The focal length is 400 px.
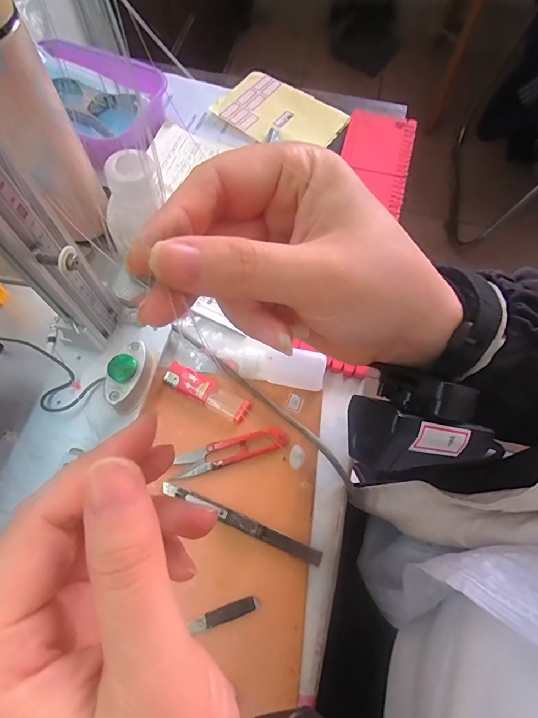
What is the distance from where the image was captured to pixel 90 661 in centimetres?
10.0

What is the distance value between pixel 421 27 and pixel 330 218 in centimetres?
164.6

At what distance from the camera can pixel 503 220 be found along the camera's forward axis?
1234mm

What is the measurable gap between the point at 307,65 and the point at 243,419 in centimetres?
137.2

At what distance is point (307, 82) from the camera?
1319 mm

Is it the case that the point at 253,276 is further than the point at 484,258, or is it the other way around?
the point at 484,258

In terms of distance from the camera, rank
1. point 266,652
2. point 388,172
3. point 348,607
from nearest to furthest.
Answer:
point 266,652, point 348,607, point 388,172

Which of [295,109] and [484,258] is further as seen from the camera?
[484,258]

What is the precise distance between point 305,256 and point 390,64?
1.728 m

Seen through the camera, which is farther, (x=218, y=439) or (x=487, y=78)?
(x=487, y=78)

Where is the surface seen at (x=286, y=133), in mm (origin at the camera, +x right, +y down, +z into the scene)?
(22, -281, 496)

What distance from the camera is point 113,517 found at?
0.107 m

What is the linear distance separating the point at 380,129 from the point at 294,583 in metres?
0.504

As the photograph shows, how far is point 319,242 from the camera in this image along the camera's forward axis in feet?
0.464

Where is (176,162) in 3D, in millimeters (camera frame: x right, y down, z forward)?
(-104, -222, 450)

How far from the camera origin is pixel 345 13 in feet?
4.471

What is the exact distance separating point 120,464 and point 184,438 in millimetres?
244

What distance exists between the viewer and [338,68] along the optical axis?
1.293 meters

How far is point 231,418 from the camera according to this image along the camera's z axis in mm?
359

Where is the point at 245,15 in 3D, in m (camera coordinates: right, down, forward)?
(-0.086, -1.266, 1.469)

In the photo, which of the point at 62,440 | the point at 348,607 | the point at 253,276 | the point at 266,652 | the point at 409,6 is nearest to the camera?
the point at 253,276

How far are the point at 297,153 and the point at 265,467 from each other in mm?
264

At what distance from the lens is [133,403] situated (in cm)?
34.8
